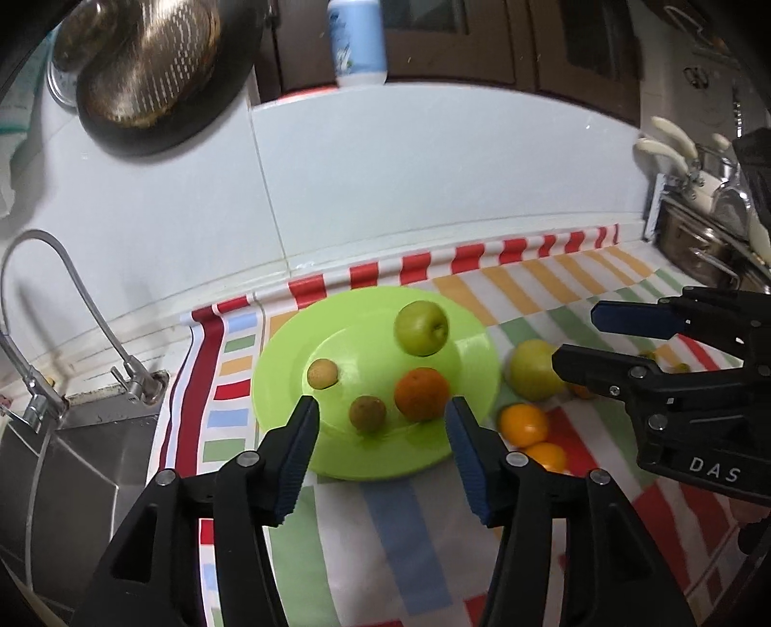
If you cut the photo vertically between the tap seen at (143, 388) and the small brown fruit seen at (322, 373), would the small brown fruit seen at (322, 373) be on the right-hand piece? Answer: yes
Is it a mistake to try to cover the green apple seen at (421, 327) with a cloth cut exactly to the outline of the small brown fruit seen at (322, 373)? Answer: yes
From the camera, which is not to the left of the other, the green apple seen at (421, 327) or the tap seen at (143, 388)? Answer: the green apple
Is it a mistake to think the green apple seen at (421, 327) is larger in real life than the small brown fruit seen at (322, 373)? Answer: no
